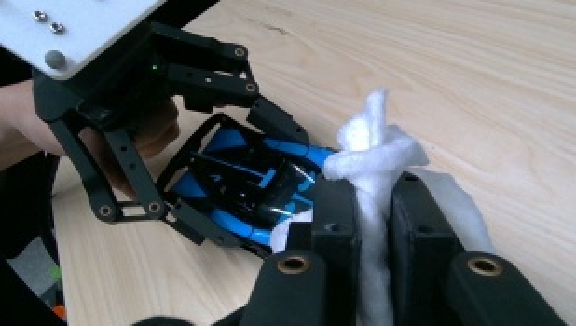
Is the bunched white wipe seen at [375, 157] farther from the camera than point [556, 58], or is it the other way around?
point [556, 58]
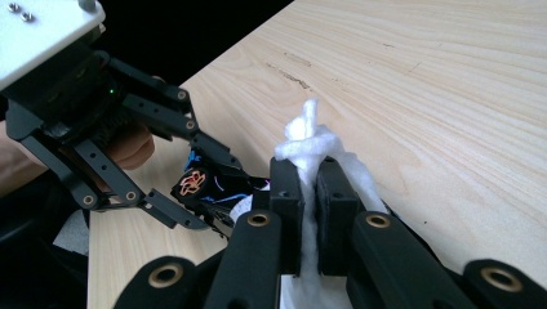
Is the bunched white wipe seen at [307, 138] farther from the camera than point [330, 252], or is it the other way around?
the bunched white wipe seen at [307, 138]
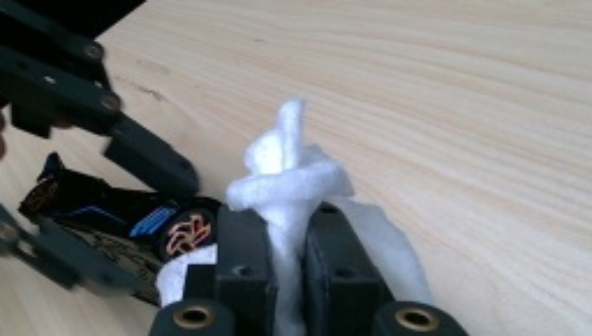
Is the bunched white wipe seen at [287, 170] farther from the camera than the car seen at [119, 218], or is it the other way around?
the car
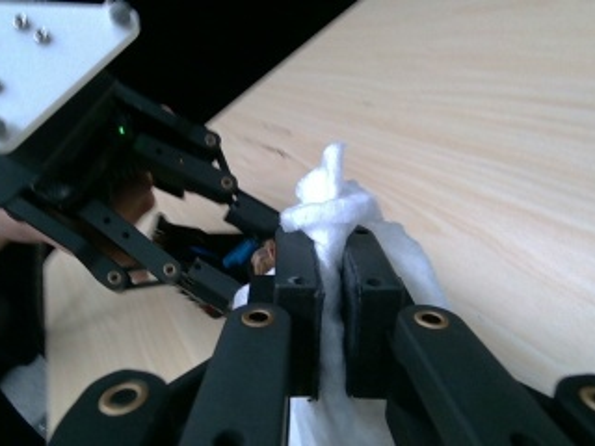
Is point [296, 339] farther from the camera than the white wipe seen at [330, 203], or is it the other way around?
the white wipe seen at [330, 203]
